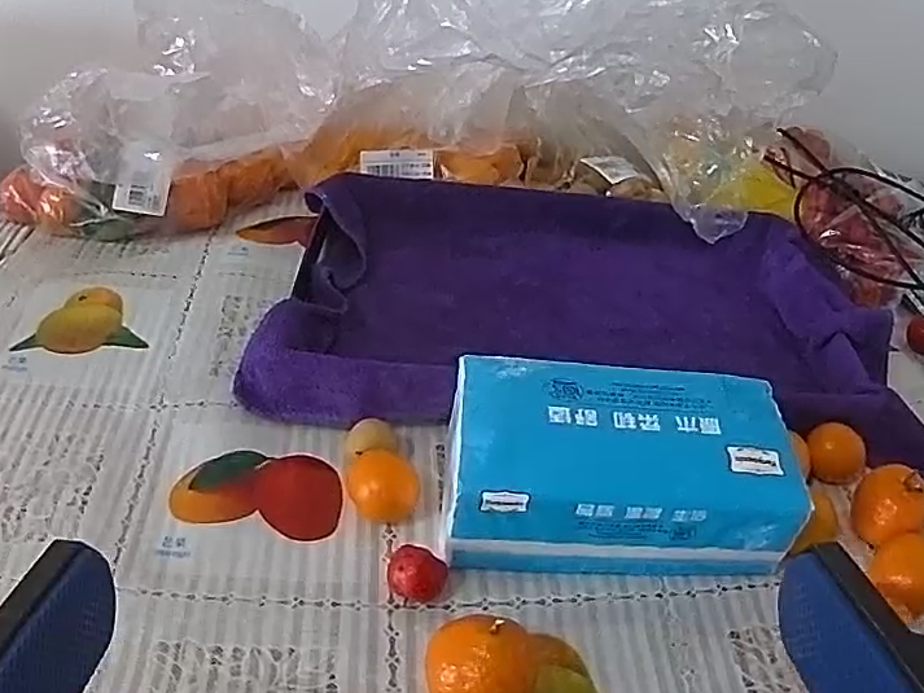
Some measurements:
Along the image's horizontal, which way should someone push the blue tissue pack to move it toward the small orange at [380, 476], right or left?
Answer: left
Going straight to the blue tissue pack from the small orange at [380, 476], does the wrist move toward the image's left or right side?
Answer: right
